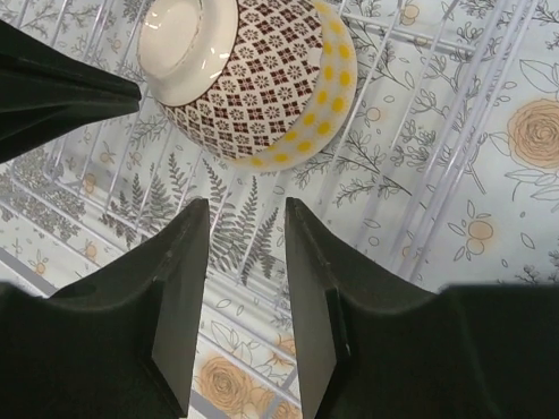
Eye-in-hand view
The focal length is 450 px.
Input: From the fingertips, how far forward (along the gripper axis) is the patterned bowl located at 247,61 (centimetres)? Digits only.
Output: 9.7
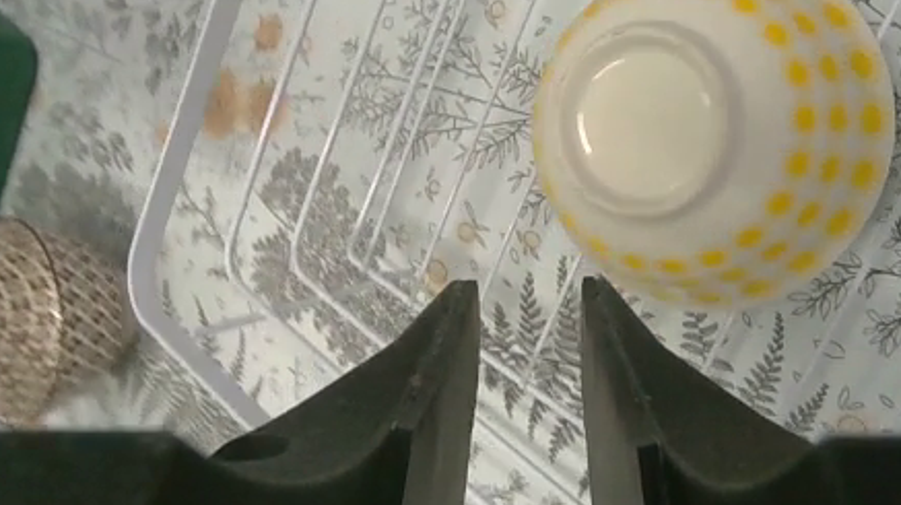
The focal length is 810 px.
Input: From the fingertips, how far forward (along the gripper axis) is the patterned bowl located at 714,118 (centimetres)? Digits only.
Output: 7.5
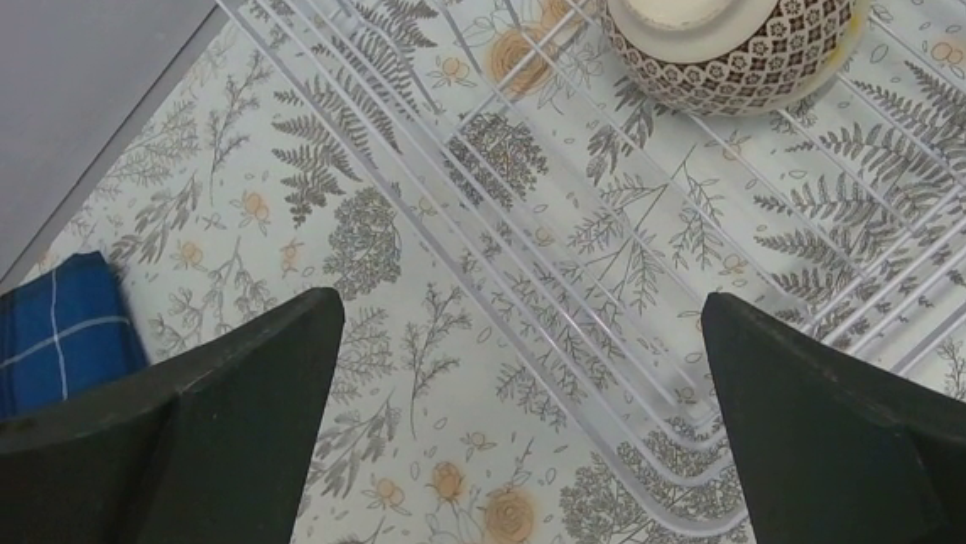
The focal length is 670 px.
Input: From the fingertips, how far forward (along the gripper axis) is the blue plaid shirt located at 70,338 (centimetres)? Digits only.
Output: 12.7
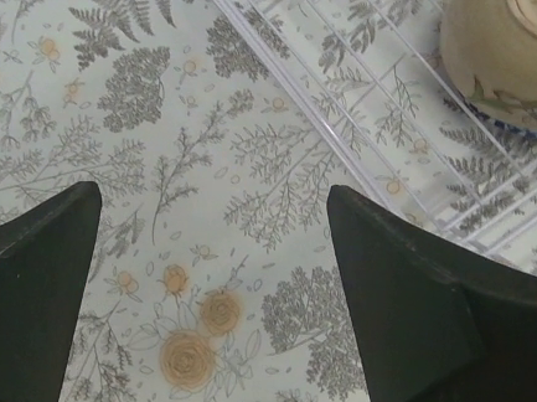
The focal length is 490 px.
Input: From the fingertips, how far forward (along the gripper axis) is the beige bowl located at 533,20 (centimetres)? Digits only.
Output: 10.9
